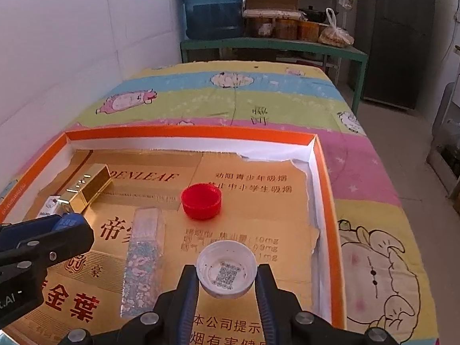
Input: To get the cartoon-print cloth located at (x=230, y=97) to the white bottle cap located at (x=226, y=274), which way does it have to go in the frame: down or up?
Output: down
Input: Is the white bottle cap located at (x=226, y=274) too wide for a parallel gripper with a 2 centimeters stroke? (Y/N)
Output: Y
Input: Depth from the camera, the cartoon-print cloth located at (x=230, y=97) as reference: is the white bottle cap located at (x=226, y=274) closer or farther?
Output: closer
